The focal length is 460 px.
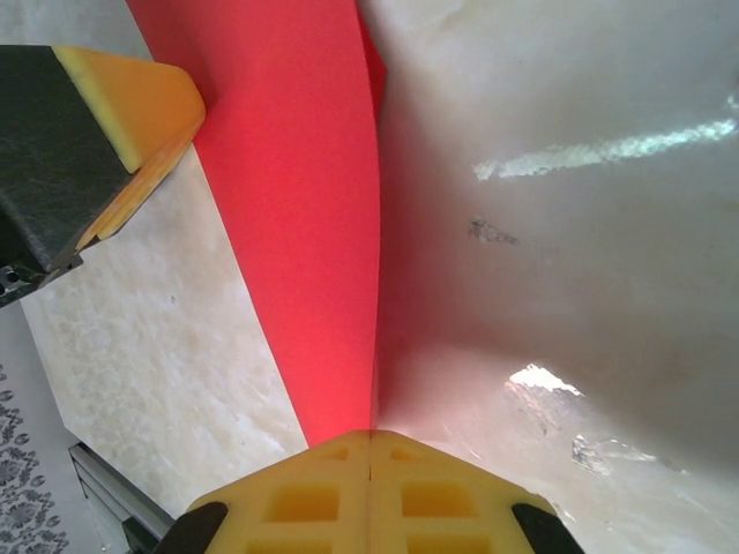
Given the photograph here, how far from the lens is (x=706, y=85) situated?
2.68 inches

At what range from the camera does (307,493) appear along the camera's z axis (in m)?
0.070

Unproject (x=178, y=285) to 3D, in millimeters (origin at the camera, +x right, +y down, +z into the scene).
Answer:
(-91, 2, 215)

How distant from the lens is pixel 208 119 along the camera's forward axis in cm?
15.1

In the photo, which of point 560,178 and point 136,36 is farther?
point 136,36

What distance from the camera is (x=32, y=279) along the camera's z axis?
0.406 ft

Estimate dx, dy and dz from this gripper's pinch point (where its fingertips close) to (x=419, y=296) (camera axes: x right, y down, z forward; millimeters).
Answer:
(12, -32, 24)

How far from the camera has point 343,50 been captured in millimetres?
108

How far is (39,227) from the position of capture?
0.110 meters

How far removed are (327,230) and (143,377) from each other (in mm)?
218

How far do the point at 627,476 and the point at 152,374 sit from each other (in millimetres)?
258

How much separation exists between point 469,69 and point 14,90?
103mm

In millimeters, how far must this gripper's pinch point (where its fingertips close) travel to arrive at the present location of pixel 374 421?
50

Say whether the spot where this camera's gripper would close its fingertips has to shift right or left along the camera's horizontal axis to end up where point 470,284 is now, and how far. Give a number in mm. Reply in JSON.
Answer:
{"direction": "right", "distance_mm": 23}

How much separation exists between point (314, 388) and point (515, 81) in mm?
114

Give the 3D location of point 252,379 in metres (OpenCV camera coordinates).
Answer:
(-0.050, 0.041, 0.191)

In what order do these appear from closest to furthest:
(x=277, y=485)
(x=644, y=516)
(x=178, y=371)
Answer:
(x=277, y=485)
(x=644, y=516)
(x=178, y=371)

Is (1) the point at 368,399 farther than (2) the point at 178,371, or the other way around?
(2) the point at 178,371

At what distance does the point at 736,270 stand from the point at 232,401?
0.193 meters

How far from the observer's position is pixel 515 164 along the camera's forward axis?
9.1cm

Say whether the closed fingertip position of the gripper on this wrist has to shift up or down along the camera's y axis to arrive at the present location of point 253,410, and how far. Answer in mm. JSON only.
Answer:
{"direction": "down", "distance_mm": 21}

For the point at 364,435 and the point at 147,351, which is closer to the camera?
the point at 364,435

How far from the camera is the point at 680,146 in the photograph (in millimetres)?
72

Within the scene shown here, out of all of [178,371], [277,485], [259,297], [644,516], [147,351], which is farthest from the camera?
[147,351]

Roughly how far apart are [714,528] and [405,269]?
8.1 centimetres

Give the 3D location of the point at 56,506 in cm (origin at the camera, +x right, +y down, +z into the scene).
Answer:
(-39.7, 28.4, 56.8)

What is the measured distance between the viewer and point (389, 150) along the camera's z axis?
0.364 feet
